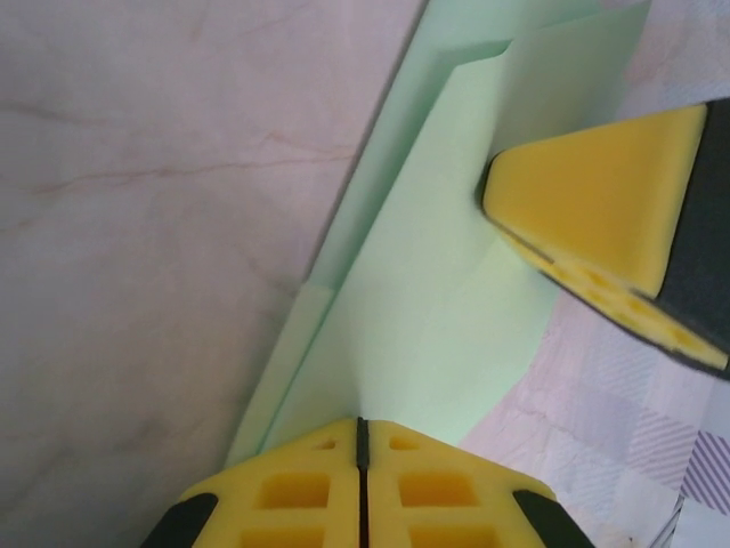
Question: How far in front of the end effector tip, along its axis, is the paper plane seen at <422, 297>, in centimeters? Number only.
Answer: 2.0

Question: How far must I translate sideways so my jaws align with the paper plane seen at <422, 297>, in centimeters?
Answer: 1.4 right

